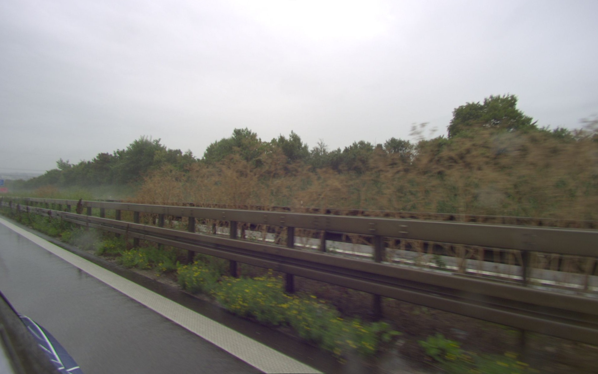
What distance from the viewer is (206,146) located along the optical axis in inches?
2244

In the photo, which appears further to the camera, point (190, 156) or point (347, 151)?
point (190, 156)

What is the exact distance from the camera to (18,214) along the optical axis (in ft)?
54.4

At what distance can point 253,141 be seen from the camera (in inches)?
1859

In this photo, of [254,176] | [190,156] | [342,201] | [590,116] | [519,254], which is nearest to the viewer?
[519,254]

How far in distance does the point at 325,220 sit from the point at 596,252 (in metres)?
2.29

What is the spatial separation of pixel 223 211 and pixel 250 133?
4578 cm

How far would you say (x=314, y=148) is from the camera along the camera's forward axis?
4051 cm

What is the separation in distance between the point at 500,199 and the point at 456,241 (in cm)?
159

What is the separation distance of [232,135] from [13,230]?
131 feet

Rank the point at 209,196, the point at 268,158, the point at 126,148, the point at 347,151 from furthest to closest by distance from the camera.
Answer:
the point at 126,148 > the point at 268,158 > the point at 347,151 > the point at 209,196

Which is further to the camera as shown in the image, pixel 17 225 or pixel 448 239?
pixel 17 225

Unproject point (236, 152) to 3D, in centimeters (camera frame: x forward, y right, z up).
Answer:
(4892, -906, 517)

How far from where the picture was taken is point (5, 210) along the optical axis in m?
22.0

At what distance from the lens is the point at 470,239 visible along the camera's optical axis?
2666mm

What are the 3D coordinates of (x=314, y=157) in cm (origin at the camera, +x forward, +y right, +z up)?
(4004, 258, 359)

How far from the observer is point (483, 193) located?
3.82 metres

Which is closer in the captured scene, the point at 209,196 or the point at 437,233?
the point at 437,233

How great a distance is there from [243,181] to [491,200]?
4181 cm

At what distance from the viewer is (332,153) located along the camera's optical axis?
36.6 meters

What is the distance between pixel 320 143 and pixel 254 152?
594 inches

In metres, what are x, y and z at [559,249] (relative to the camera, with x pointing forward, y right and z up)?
(2.29, 1.96, -0.46)

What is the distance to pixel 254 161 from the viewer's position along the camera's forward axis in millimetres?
46183
